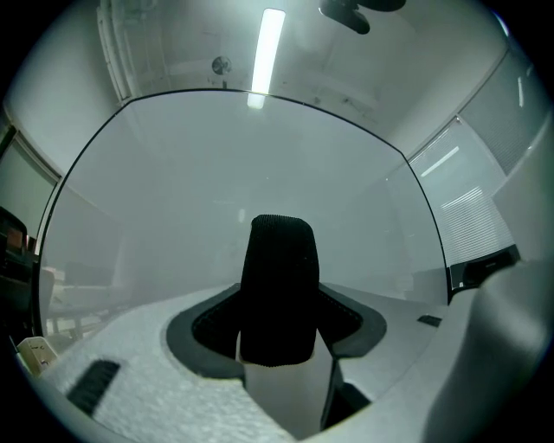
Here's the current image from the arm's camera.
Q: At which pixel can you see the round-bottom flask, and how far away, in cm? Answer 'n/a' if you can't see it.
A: n/a
Q: Point to a whiteboard, then give the depth in cm. Answer 'n/a' if you can't see it.
A: x=215, y=173, 16.2 cm
